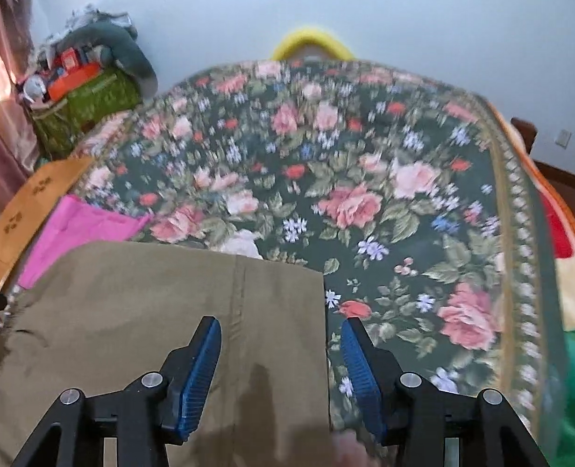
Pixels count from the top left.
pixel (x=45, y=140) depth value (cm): 119.4
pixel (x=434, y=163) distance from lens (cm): 28.2
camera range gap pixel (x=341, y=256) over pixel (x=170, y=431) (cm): 18.8
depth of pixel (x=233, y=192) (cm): 28.7
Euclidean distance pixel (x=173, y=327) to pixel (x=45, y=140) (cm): 180.7
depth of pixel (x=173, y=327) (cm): 17.2
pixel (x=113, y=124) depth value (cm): 79.2
